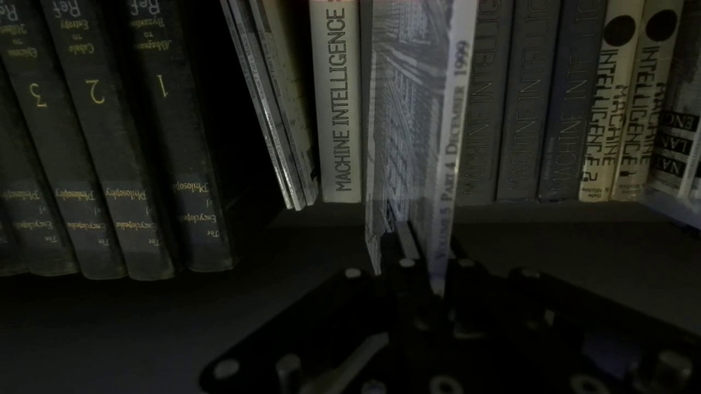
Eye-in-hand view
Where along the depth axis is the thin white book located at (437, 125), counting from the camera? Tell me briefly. I'd estimate 4 inches.
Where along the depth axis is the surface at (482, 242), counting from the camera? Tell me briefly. I'd estimate 19 inches.
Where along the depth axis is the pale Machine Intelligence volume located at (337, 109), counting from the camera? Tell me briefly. I'd estimate 14 inches.
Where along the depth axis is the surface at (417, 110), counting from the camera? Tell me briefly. I'd estimate 5 inches.
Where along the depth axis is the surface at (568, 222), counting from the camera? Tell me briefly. I'd estimate 21 inches.
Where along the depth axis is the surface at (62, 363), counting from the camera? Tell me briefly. I'd estimate 13 inches.
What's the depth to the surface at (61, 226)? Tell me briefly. Around 13 inches.
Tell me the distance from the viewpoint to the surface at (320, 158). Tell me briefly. 14 inches.
